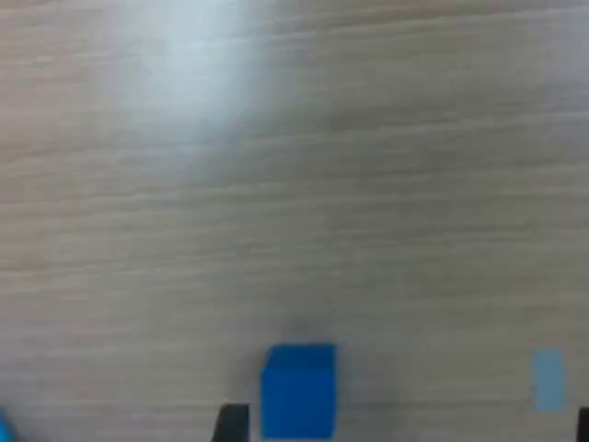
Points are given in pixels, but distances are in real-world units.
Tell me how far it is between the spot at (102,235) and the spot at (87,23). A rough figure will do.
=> 8 cm
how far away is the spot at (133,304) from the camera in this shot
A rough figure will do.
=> 23 cm
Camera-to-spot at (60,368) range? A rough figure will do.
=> 23 cm
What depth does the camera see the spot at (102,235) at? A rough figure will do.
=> 23 cm
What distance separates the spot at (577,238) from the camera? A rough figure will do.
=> 21 cm
